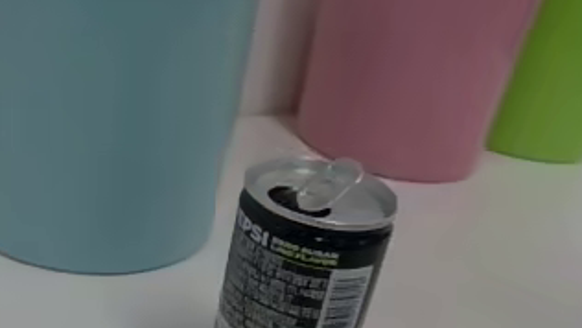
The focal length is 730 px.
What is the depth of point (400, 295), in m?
0.396
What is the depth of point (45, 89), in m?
0.324
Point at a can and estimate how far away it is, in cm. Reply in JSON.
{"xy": [302, 271], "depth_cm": 23.1}
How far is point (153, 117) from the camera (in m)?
0.337
